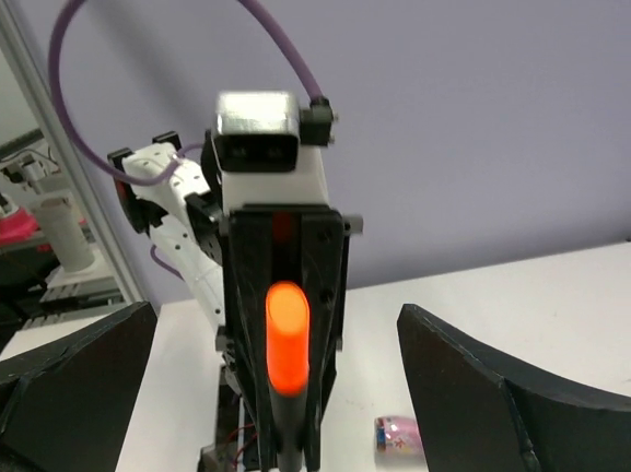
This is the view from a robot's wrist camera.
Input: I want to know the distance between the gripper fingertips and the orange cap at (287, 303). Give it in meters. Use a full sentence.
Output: The orange cap at (287, 303) sits 0.019 m from the gripper's fingertips.
